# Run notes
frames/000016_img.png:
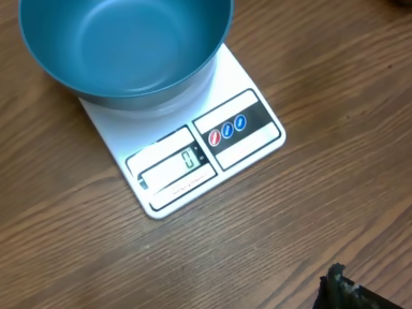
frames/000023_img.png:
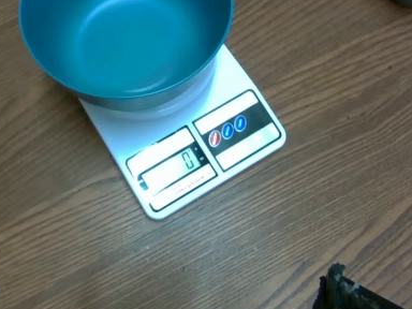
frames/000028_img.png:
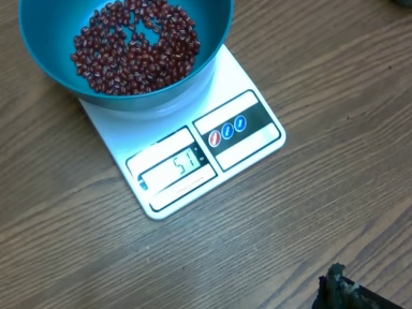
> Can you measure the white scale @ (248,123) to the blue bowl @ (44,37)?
About 0.197 m.
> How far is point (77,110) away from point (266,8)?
About 0.237 m.
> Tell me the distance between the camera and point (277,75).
About 0.380 m.
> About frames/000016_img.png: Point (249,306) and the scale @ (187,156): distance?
About 0.143 m.
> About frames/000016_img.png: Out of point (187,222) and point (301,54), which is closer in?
Point (187,222).
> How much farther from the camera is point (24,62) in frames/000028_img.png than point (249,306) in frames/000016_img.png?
0.048 m.
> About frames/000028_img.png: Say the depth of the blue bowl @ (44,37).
About 0.282 m.
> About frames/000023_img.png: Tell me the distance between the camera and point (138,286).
About 0.301 m.
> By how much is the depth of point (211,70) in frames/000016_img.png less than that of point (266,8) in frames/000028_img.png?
0.064 m.
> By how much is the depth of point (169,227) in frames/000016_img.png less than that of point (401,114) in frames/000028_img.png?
0.061 m.
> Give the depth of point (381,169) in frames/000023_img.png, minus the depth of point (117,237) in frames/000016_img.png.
0.049 m.
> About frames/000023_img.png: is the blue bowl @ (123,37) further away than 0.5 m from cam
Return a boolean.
False
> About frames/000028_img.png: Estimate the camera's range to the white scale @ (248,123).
About 0.340 m.
